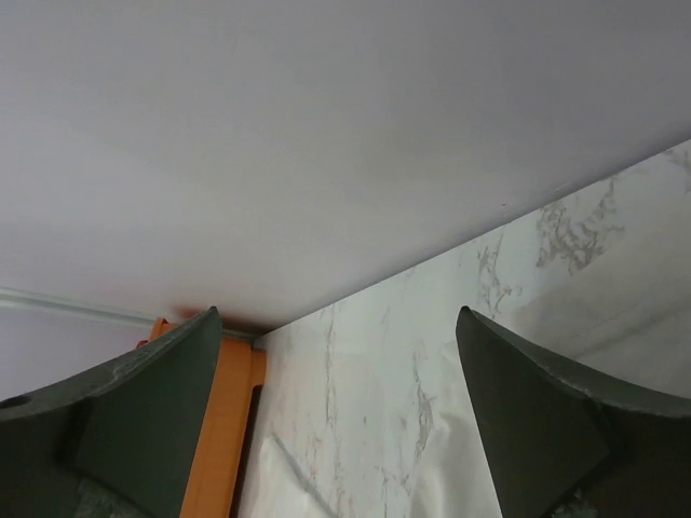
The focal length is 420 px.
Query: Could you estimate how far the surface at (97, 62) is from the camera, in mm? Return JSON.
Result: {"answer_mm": 122}
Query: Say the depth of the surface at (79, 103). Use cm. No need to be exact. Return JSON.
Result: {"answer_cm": 14}
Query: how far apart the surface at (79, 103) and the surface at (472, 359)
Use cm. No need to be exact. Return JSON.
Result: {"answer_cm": 16}
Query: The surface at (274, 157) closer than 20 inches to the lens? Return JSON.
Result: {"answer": true}
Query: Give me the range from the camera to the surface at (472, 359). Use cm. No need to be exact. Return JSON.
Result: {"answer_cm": 13}
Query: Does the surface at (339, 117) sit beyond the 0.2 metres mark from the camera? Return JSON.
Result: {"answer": false}
